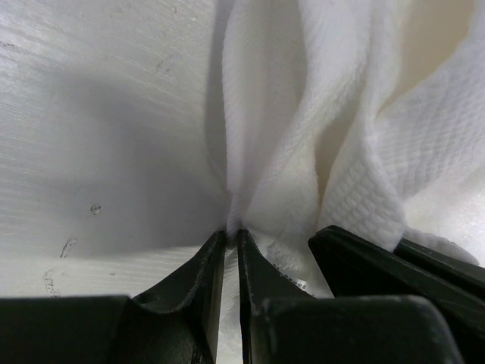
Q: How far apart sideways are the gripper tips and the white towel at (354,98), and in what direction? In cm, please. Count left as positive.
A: -5.2
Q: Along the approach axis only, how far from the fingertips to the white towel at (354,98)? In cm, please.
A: 2.6
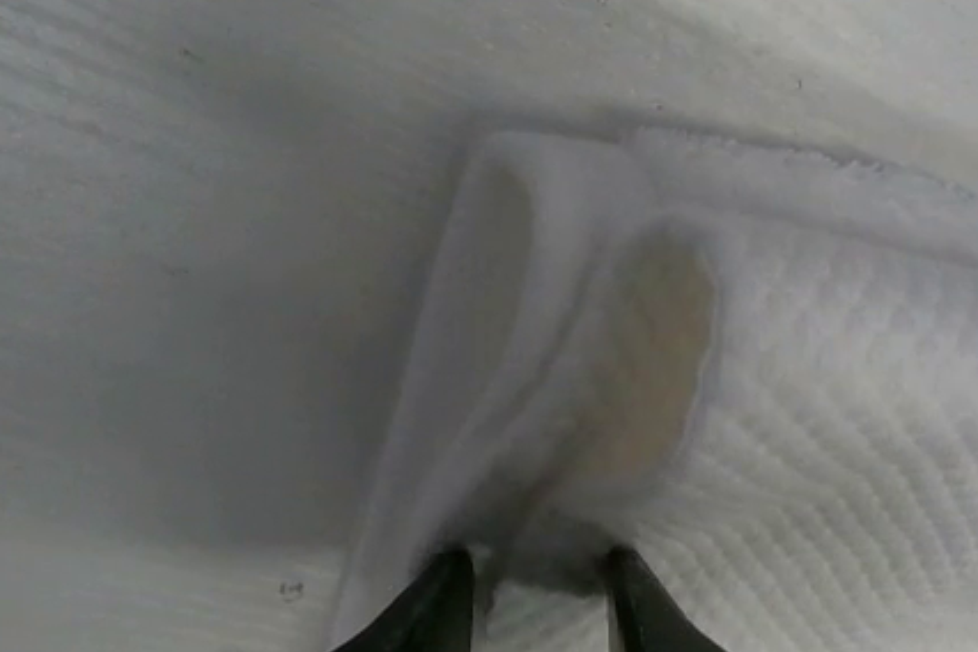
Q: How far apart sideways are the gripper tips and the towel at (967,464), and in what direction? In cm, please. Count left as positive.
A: -7.6
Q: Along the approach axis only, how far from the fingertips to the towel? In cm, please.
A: 1.9
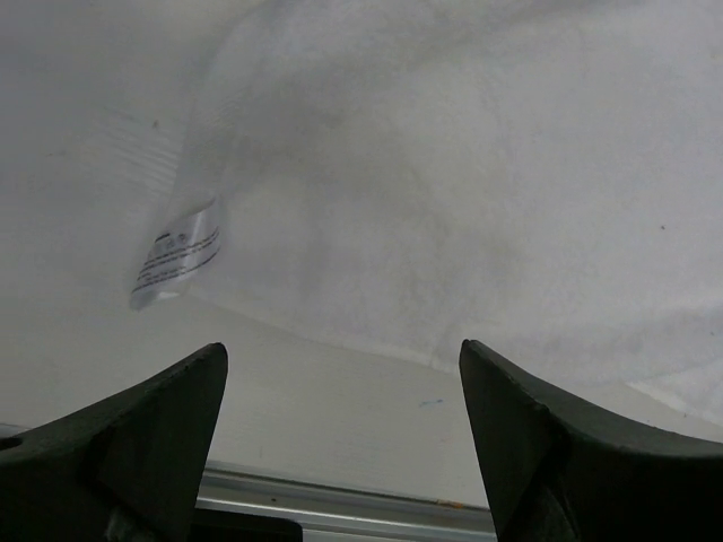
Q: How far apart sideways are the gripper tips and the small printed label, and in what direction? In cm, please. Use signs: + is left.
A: 7.9
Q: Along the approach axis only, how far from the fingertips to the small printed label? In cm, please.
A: 7.4
